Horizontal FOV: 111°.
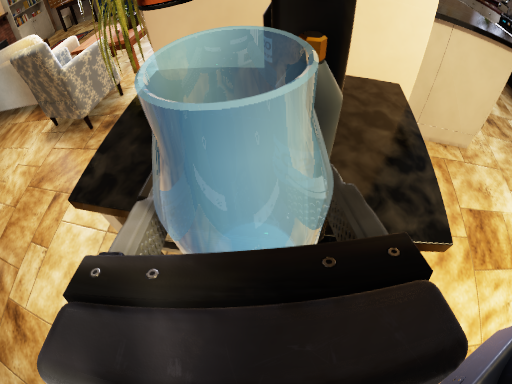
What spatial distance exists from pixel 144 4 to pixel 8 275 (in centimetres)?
191.8

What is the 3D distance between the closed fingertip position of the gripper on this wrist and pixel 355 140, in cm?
32.6

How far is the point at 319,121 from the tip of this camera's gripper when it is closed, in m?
0.08

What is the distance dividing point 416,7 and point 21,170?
2771mm

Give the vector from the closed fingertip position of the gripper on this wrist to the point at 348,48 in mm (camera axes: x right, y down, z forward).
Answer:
(86, -117, 31)

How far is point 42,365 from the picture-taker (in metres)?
0.04

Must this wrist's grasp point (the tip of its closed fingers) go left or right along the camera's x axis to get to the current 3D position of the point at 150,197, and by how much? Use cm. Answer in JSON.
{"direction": "left", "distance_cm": 5.0}

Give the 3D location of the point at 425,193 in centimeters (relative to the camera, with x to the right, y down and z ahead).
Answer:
(26.4, 0.2, 35.5)

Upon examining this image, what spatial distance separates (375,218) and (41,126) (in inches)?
119.63

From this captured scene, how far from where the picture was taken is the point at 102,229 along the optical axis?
1.32m

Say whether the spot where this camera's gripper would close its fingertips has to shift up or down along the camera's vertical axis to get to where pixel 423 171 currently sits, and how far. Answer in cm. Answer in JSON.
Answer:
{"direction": "up", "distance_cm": 2.8}

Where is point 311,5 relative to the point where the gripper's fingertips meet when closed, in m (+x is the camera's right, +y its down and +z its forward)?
(0.050, -0.139, 0.004)

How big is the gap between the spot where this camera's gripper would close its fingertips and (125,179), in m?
0.31

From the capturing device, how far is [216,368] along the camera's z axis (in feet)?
0.15

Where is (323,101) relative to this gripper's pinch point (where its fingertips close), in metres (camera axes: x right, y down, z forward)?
(0.055, -0.059, 0.015)

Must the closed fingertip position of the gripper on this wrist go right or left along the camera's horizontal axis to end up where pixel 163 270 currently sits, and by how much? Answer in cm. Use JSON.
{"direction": "left", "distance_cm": 2.0}

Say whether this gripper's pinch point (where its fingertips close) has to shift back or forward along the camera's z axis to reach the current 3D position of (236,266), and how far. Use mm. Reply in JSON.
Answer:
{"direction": "back", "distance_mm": 92}

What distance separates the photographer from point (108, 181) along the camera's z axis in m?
0.40

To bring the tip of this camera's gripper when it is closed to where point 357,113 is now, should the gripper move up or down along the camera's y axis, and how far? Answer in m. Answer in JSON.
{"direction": "up", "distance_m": 0.145}

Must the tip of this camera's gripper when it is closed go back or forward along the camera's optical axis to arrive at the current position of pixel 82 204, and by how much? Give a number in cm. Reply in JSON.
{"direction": "forward", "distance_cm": 21.6}
